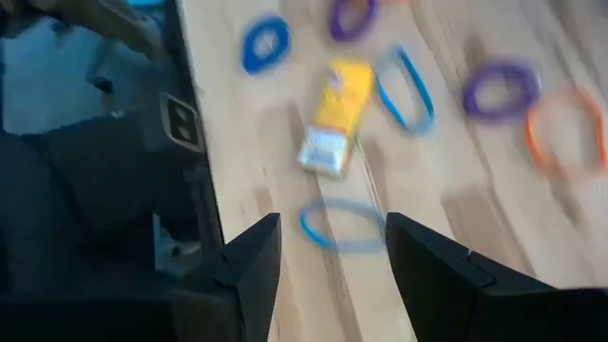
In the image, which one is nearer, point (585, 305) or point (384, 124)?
point (585, 305)

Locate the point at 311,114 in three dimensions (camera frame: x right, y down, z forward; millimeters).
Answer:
(1, -50, 275)

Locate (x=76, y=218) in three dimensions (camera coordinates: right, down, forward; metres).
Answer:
(-0.424, 0.086, 0.552)

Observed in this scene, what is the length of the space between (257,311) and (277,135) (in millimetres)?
216

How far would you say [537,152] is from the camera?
0.737 ft

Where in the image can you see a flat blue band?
[343,225]

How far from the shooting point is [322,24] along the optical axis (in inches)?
11.38

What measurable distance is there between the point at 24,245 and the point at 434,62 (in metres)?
0.628

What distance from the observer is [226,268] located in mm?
65

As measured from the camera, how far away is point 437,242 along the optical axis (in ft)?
0.262

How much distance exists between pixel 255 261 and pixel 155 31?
1.147 ft

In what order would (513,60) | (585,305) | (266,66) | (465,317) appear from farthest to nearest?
(266,66), (513,60), (465,317), (585,305)

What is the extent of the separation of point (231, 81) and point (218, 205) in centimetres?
12.1

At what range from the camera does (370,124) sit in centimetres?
26.1

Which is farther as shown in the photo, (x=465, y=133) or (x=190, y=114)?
(x=190, y=114)

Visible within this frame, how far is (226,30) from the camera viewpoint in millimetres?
313

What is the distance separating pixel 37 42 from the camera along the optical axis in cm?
151.8

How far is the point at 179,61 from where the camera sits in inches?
12.52
